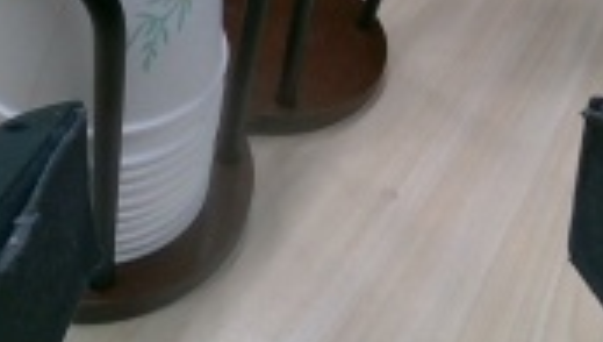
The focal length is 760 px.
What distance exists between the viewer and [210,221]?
244 millimetres

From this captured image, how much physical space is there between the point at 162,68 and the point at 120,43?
0.034m

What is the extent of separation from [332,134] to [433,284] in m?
0.071

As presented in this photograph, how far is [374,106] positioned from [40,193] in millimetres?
241

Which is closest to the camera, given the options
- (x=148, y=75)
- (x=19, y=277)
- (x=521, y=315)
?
(x=19, y=277)

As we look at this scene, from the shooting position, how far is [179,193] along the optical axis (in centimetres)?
22.0

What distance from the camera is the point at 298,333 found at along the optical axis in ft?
0.776

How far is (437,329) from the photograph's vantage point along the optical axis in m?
0.246

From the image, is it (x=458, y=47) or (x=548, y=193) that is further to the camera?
(x=458, y=47)

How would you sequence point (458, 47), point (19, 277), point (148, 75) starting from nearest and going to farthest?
point (19, 277), point (148, 75), point (458, 47)

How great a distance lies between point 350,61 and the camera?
0.311 metres

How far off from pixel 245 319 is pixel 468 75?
0.530 ft

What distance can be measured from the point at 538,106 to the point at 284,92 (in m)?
0.119

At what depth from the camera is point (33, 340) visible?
0.079m

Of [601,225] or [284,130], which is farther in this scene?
[284,130]

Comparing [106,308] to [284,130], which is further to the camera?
[284,130]

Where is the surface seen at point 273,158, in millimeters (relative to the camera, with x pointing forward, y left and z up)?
(282, 11, 5)

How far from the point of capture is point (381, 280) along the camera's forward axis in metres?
0.255

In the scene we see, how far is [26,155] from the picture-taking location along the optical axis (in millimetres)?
81

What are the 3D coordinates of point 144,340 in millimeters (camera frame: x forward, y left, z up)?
(226, 46, -49)

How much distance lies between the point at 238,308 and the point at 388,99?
0.391ft

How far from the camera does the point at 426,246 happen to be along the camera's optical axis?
10.55 inches

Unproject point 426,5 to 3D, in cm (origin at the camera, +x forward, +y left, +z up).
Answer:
(36.8, -6.1, 8.1)
